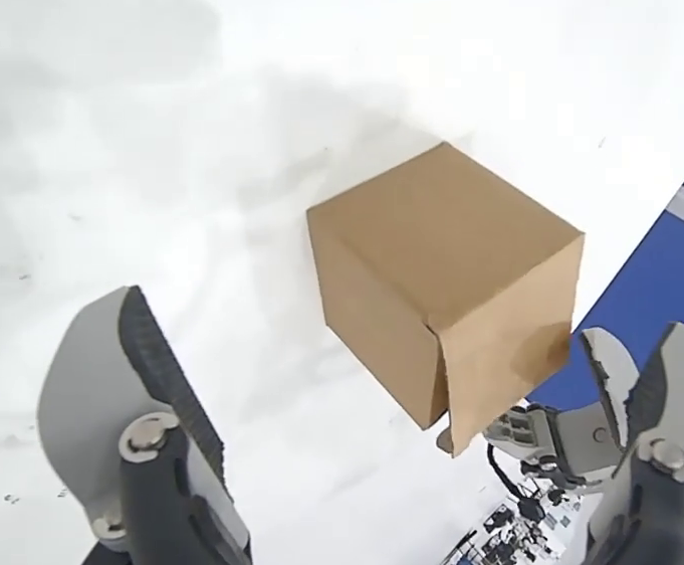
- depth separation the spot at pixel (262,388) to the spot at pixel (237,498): 60 mm.
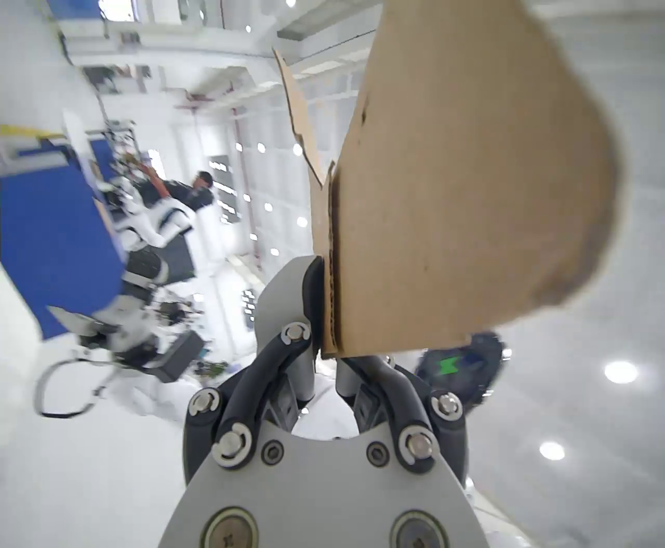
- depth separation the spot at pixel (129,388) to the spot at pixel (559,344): 3320 mm.
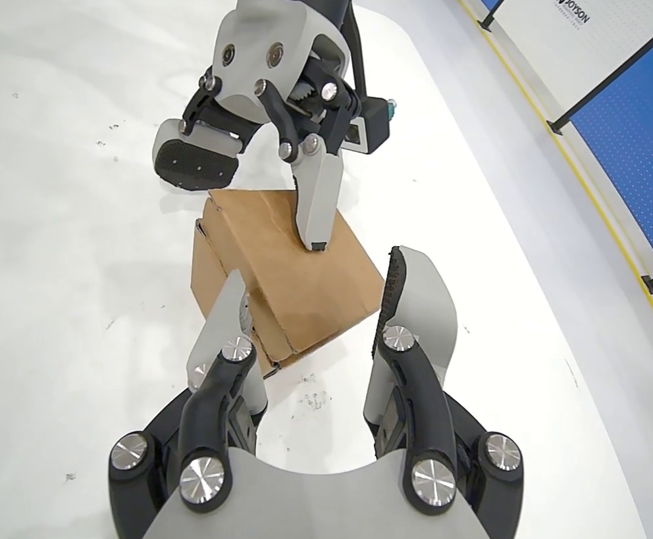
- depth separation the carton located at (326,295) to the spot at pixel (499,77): 2201 mm.
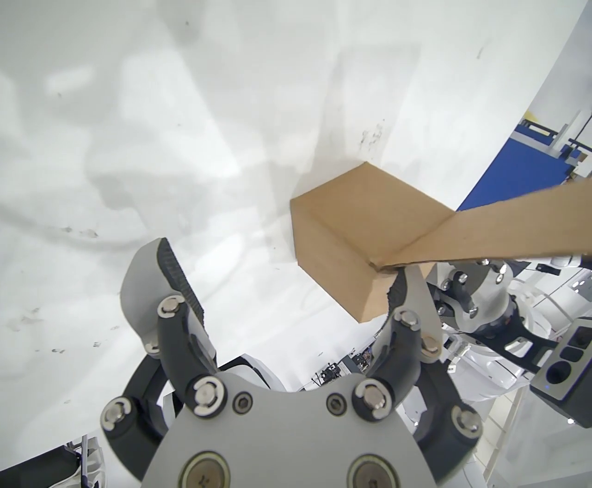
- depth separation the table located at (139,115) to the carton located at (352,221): 57 mm.
